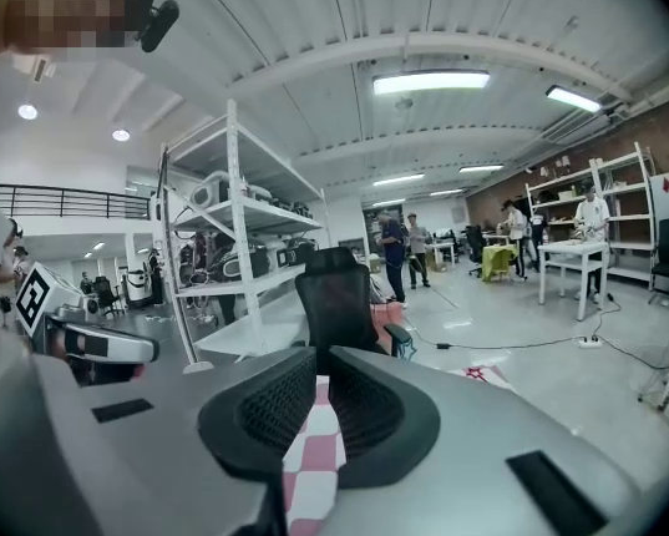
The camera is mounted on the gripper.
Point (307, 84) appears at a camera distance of 1.50 meters.
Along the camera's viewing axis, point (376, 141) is 2.91 meters out.
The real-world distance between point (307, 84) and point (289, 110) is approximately 0.48 meters.
